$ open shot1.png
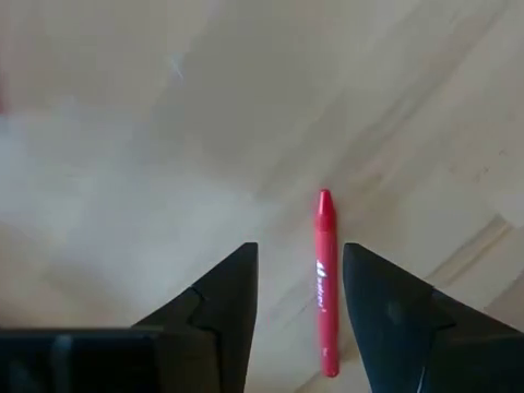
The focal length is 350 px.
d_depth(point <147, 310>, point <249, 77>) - 38 mm
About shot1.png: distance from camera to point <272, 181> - 127 mm
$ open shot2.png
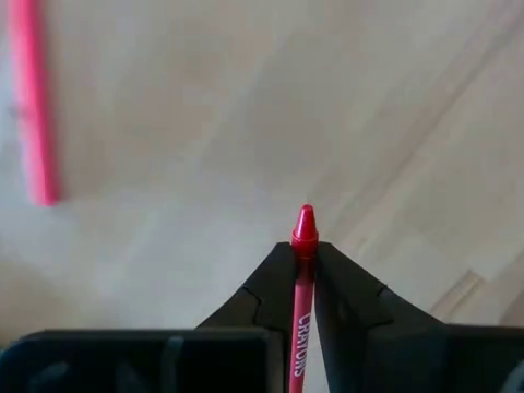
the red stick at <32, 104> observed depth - 152 mm
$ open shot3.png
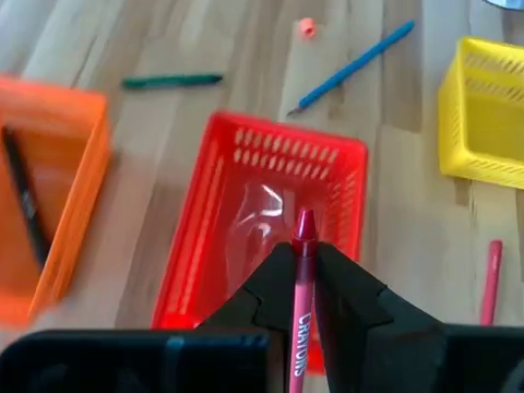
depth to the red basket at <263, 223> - 278 mm
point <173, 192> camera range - 283 mm
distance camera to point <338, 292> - 72 mm
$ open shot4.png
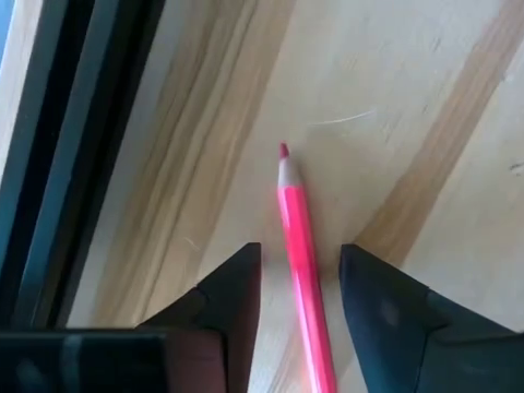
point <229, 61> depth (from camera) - 92 mm
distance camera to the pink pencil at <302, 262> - 97 mm
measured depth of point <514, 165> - 86 mm
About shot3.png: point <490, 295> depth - 269 mm
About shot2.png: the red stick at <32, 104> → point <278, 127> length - 105 mm
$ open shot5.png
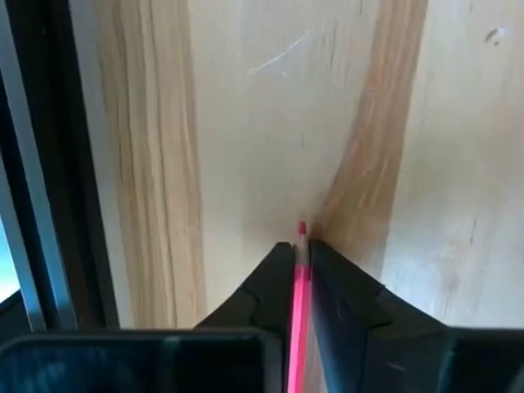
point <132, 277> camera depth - 119 mm
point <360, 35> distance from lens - 77 mm
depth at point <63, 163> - 100 mm
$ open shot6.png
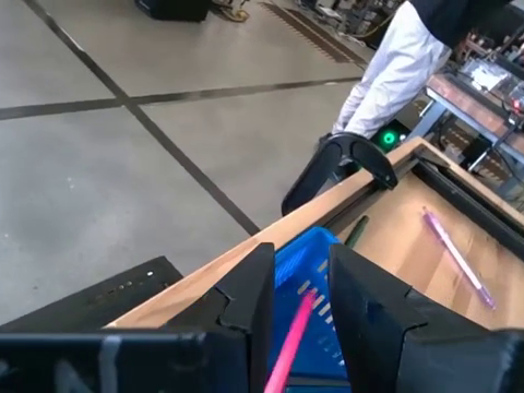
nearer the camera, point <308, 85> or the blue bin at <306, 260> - the blue bin at <306, 260>
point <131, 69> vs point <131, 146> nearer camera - point <131, 146>
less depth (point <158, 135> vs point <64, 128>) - point <64, 128>
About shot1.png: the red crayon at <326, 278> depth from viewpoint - 142 mm
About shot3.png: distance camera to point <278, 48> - 335 mm
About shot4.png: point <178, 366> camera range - 35 mm
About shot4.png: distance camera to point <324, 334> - 102 mm
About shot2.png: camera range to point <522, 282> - 153 mm
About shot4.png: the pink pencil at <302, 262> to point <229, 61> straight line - 57 mm
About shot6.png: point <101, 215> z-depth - 1283 mm
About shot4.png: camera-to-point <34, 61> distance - 84 mm
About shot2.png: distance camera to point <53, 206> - 163 mm
